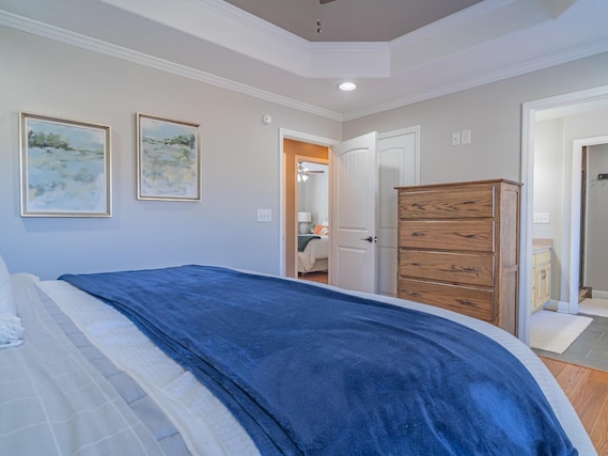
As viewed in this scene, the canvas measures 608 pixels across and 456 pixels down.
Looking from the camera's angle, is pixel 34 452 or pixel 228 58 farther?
pixel 228 58

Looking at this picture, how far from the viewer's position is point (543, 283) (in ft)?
13.1

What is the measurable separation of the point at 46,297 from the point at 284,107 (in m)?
2.92

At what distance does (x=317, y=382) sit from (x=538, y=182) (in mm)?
4869

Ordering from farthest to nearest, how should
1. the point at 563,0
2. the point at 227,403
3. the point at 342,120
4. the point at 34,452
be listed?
1. the point at 342,120
2. the point at 563,0
3. the point at 227,403
4. the point at 34,452

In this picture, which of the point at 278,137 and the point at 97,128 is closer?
the point at 97,128

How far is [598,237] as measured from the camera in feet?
15.6

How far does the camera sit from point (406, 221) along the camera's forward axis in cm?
302

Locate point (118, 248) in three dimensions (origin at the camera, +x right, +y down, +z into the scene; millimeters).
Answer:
(-1398, 153, 2611)

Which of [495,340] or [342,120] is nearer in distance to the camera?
[495,340]

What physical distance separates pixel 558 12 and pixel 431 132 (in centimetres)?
142

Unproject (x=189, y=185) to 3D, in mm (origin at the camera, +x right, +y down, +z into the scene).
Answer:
(-976, -366, 2949)

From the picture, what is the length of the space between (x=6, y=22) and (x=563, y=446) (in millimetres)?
3355

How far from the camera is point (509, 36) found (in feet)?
7.83

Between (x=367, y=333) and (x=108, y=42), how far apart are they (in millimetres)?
2756

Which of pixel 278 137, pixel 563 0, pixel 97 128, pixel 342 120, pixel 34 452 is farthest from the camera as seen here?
pixel 342 120

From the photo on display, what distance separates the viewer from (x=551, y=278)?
13.8ft

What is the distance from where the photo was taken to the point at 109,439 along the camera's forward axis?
1.56 ft

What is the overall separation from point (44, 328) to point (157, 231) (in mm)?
1930

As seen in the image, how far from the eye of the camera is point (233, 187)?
10.8 ft

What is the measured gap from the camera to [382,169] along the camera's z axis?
391 centimetres

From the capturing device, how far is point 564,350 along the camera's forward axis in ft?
9.48

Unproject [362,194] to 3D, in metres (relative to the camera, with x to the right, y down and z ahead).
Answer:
(0.65, -0.36, 3.74)
